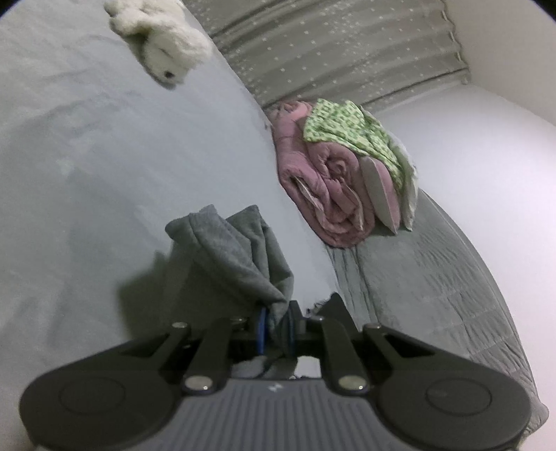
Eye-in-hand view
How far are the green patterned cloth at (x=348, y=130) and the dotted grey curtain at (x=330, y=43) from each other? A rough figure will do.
They're about 147 cm apart.
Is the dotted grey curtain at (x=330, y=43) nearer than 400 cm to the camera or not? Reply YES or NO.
YES
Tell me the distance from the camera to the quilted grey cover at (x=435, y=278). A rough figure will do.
The camera is 93 cm from the quilted grey cover at (x=435, y=278).
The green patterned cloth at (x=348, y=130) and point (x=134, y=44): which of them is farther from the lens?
That would be the green patterned cloth at (x=348, y=130).
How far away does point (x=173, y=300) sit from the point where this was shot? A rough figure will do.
Its depth is about 17 cm.
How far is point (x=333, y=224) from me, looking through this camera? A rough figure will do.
The depth is 112 cm.
